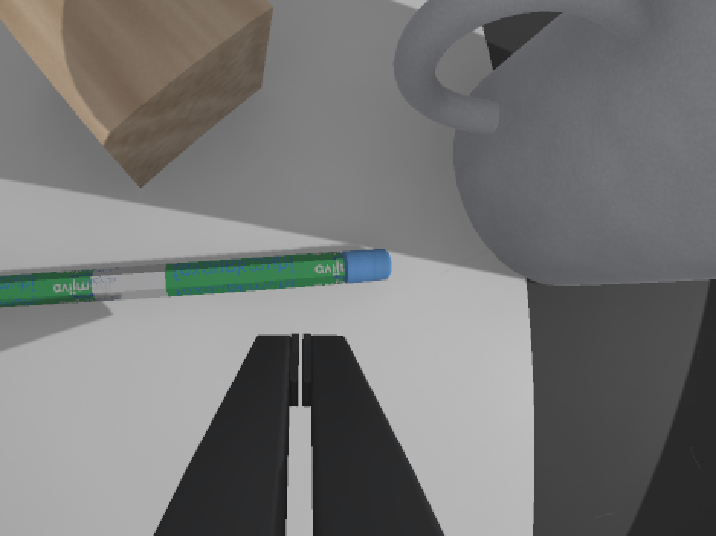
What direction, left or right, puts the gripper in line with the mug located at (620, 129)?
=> Right
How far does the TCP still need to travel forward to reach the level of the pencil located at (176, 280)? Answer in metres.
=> Approximately 0.027 m
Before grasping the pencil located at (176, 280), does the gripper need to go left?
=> Yes
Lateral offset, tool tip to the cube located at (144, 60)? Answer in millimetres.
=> Left: 33 mm
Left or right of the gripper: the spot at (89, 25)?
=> Left
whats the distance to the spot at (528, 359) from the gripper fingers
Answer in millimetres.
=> Approximately 90 mm
